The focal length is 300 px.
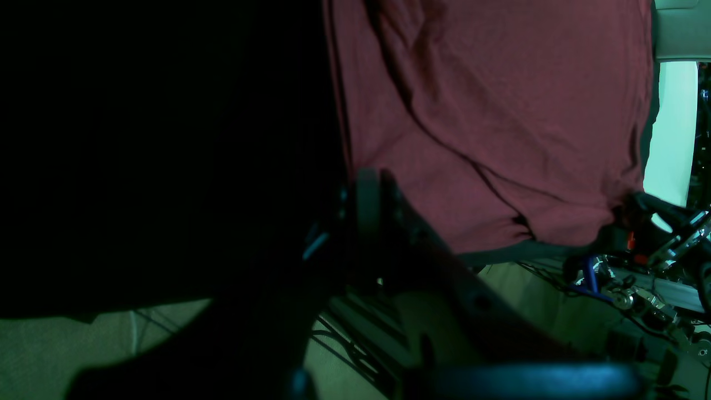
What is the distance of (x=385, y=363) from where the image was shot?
316 mm

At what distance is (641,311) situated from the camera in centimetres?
80.2

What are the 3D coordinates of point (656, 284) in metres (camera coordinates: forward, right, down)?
(0.853, 0.850, 0.234)

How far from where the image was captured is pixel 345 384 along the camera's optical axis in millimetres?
1172

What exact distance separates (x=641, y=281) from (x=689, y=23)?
655 millimetres

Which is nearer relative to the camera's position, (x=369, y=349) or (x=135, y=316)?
(x=369, y=349)

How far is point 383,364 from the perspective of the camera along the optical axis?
1.037 ft

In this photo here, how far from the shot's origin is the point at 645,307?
0.80m

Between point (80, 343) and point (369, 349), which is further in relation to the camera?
point (80, 343)

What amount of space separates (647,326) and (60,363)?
4.765ft

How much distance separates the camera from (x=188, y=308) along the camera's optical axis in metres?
0.81

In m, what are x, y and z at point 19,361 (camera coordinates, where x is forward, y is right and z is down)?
(0.625, -0.733, 0.339)

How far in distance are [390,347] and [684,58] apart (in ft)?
2.54

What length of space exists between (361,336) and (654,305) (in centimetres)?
90.6

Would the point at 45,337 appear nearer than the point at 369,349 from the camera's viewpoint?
No

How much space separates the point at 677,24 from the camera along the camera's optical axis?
0.56 metres

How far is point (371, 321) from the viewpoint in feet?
1.13
